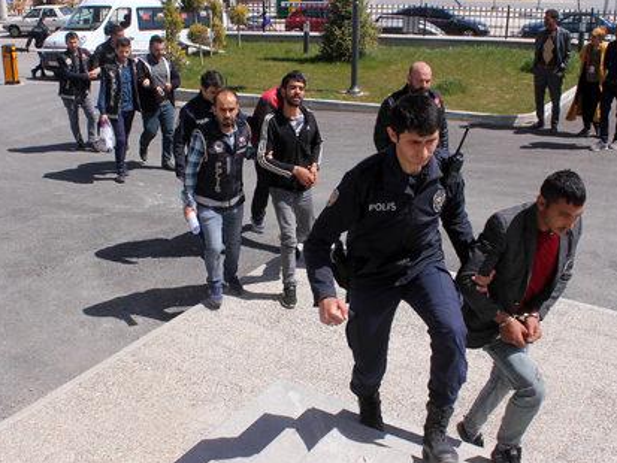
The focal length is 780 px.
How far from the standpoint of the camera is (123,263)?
778 centimetres

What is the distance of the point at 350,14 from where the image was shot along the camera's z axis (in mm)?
20439

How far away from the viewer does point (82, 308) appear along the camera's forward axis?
267 inches

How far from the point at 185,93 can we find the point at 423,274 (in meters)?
14.3

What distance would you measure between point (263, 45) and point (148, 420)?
22.3 metres

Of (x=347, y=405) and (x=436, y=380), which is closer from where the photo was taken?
(x=436, y=380)

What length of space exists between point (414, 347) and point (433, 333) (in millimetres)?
2215

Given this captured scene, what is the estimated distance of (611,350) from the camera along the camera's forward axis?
608 centimetres

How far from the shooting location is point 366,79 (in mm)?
18707

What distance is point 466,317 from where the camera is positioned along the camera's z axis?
4093 mm

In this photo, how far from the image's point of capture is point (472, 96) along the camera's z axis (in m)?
16.6

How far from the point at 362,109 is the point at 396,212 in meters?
12.3

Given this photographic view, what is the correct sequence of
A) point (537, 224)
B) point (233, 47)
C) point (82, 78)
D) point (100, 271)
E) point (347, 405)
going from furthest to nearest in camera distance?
point (233, 47), point (82, 78), point (100, 271), point (347, 405), point (537, 224)

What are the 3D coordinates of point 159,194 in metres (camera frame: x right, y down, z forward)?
(-1.95, -0.48, 10.11)

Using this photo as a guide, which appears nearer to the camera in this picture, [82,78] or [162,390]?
[162,390]

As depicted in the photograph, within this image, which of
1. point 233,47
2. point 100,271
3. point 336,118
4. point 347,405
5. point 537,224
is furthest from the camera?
point 233,47

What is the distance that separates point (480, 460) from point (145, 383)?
2.36m

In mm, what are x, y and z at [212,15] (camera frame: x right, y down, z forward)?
(-3005, -6792, 24387)

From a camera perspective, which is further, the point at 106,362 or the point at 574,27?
the point at 574,27

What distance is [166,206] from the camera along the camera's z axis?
9.62m

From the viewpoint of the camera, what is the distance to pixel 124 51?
10.3 meters

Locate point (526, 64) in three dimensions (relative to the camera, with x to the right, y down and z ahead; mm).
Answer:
(5280, -4050, 19346)

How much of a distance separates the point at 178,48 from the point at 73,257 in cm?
1407
